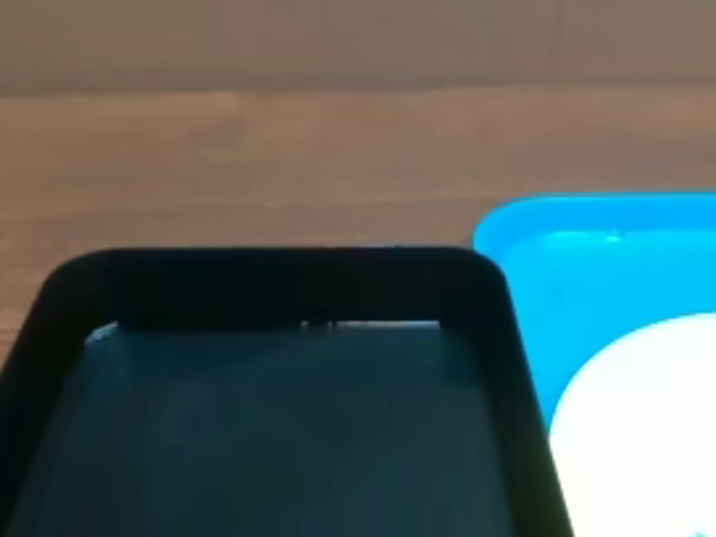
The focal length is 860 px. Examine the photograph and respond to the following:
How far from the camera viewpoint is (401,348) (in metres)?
0.368

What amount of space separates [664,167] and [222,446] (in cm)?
32.2

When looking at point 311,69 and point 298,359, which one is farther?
point 311,69

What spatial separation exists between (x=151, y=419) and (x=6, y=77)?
0.375m

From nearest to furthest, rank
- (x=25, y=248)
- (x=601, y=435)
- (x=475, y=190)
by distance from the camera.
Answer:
(x=601, y=435) < (x=25, y=248) < (x=475, y=190)

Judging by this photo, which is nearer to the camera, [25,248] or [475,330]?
[475,330]

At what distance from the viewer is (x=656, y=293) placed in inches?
15.83

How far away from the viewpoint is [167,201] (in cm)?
48.1

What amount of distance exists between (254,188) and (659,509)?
11.17 inches

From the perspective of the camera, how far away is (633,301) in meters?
0.399

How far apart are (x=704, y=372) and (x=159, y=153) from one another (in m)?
0.340

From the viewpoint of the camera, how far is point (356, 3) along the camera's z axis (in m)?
0.578

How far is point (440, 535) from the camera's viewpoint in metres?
0.293

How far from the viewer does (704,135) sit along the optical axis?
54.1 centimetres

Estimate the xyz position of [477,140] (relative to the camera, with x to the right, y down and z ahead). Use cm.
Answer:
(7.5, -8.1, 53.7)

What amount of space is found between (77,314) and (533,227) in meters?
0.227

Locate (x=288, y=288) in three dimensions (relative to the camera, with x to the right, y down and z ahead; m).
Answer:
(-0.030, 0.008, 0.370)

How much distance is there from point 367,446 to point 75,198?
251 millimetres

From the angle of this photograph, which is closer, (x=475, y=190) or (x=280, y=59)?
(x=475, y=190)

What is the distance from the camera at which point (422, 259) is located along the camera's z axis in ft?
1.185

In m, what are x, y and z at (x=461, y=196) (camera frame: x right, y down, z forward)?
(0.058, -0.041, 0.481)

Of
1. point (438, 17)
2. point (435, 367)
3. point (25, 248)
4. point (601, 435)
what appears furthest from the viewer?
point (438, 17)

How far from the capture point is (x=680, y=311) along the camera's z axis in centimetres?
39.1
